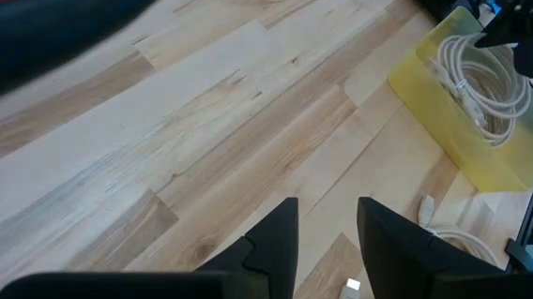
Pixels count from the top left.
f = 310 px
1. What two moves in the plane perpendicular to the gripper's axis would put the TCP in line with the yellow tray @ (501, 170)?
266 millimeters right, 100 millimeters down
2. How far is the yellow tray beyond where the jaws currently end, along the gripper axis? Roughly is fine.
around 294 millimeters
